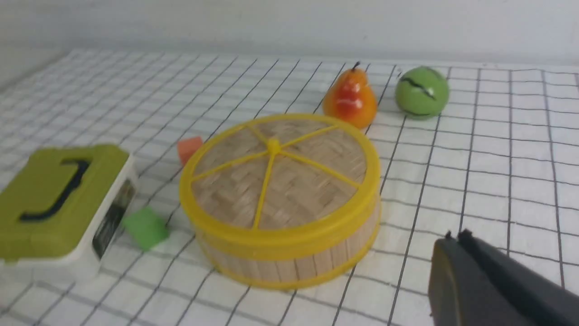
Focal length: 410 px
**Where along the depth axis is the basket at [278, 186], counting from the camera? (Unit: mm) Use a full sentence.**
In this image, the depth of the basket at [278, 186] is roughly 428 mm.

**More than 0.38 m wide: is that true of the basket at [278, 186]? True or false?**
false

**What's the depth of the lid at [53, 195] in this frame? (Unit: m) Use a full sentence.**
Looking through the camera, the lid at [53, 195] is about 0.453 m away.

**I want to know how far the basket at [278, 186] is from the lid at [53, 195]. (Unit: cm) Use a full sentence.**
A string stretched from the basket at [278, 186] to the lid at [53, 195] would measure 25.0 cm.

